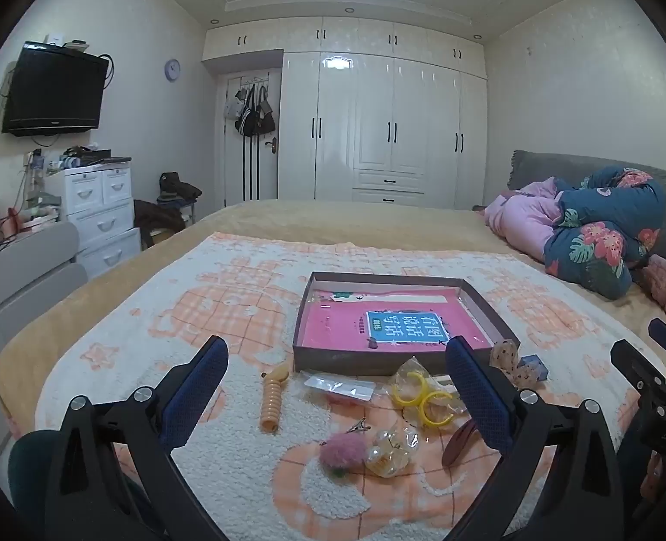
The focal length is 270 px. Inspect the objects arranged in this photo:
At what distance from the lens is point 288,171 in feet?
8.644

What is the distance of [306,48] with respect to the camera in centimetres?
210.9

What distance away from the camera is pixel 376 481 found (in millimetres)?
166

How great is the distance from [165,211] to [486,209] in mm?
2068

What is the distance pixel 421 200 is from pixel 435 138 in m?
0.730

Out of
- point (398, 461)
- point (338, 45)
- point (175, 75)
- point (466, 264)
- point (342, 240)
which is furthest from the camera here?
point (338, 45)

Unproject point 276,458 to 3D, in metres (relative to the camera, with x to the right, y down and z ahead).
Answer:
(-0.049, 0.161, 0.183)

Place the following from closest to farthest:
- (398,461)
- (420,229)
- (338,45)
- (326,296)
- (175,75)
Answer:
(398,461) < (326,296) < (420,229) < (175,75) < (338,45)

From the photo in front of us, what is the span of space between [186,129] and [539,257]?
3071mm

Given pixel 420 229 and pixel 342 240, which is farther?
pixel 420 229

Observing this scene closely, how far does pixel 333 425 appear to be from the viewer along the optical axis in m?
0.224

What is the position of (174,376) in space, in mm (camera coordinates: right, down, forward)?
(-53, 36, 73)

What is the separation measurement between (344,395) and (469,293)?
338mm

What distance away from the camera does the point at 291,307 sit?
1.426 feet

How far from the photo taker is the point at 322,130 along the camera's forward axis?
248.6 cm

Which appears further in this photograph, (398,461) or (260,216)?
(260,216)

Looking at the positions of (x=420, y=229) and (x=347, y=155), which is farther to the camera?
(x=347, y=155)

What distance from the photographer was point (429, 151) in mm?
2540

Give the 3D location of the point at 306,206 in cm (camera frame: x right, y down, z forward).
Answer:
(-15.4, -37.7, 152.9)

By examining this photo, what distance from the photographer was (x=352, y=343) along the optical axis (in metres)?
0.354

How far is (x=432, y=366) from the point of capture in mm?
288

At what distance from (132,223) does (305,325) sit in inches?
59.97

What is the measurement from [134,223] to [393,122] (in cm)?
253.0
